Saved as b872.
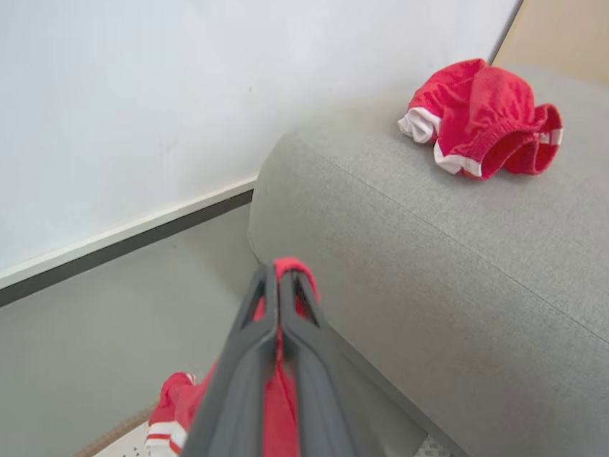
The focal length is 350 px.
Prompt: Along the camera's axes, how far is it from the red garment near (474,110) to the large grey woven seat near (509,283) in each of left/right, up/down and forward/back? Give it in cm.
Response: 1.5 cm right, 18.9 cm down, 3.5 cm back.

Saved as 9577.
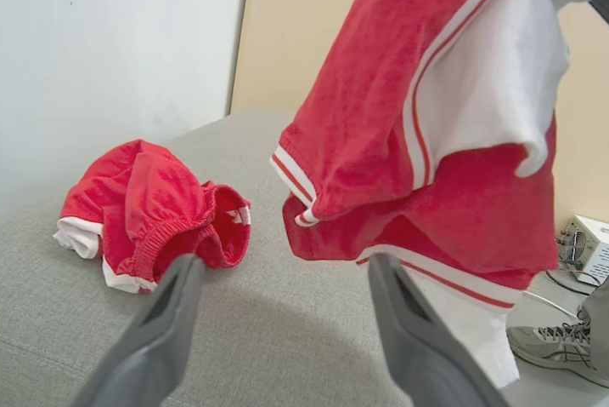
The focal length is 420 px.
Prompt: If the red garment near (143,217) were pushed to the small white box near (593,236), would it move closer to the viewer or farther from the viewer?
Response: Farther.

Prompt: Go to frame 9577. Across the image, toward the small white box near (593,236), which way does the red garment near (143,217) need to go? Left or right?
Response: Right.

